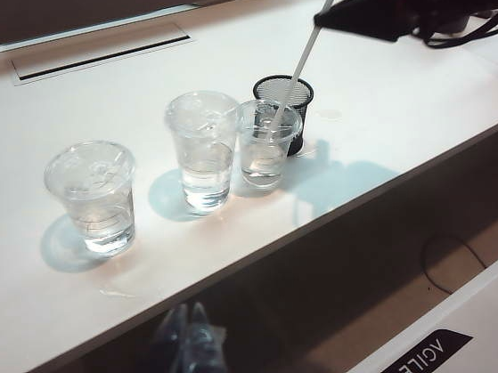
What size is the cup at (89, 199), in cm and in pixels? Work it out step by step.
Physical size: about 13.5 cm
Opposite edges: (89, 142), (90, 250)
Size in pixels = sqrt((90 - 89)^2 + (250 - 142)^2) = 108 px
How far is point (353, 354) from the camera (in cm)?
113.8
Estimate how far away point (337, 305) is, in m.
1.243
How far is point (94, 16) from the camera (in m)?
0.947
